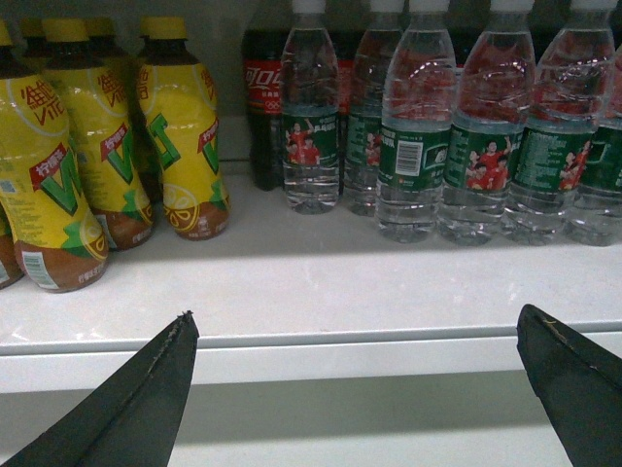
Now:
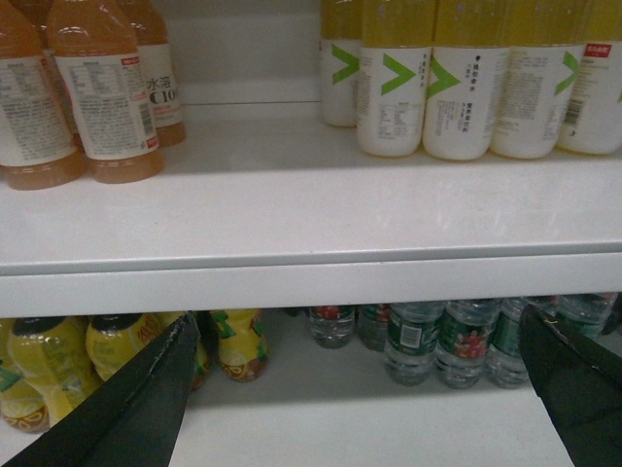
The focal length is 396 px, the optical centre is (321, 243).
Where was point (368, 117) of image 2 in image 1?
out of view
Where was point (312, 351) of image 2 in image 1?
[286, 218]
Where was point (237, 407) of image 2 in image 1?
[183, 260]
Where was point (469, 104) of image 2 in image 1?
out of view
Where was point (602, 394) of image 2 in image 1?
on the gripper
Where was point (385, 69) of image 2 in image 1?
out of view
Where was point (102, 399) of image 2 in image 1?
on the gripper
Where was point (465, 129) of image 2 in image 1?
out of view
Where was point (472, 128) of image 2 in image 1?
out of view
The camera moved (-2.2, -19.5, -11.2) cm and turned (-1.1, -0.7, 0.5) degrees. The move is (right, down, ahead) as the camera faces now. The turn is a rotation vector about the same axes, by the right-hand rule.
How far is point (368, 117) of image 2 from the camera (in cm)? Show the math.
Same point in image 1: out of view, so can't triangulate
Depth by eye ≈ 37.6 cm
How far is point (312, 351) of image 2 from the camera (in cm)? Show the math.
Same point in image 1: (286, 218)
Lens distortion: small
With the camera's turn undone = (286, 218) rotated by (1.1, 0.7, -0.5) degrees = (291, 211)
Disparity in y = 211 - 351 = -140 px
Pixels from centre = 211 - 243 = -32 px
Depth = (focal length * move down - pixels from centre * move ahead) / disparity = (396 * (-19.5) - (-32) * (-11.2)) / (-140) = (-7722 - 358.4) / (-140) = -8080.4 / (-140) = 57.7 cm
